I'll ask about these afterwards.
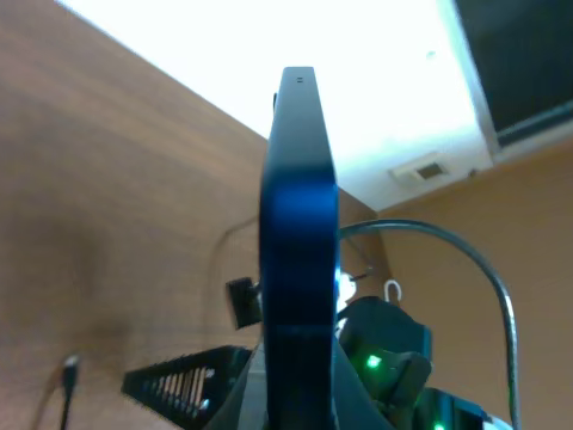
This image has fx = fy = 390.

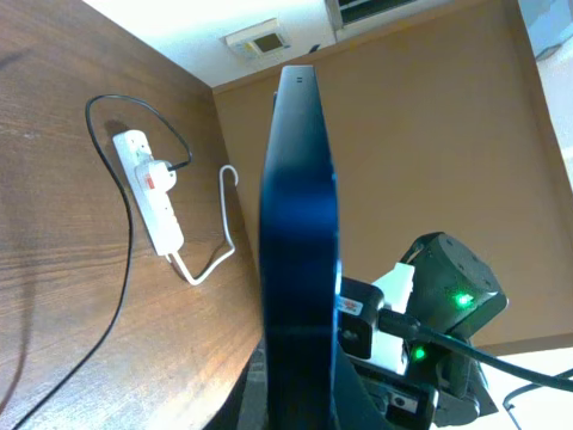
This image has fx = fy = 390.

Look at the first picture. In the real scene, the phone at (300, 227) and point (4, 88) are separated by 42.8 cm, point to point.
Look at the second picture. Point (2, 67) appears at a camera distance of 44.9 cm.
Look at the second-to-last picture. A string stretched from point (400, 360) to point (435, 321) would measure 83.3 cm.
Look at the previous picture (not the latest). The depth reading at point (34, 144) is 37.6 cm.
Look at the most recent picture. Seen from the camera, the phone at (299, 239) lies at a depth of 5.6 cm.
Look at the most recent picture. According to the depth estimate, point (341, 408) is 6.2 cm from the camera.
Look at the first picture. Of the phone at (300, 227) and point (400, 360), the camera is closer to the phone at (300, 227).
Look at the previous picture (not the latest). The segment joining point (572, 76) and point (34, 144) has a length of 98.0 cm.
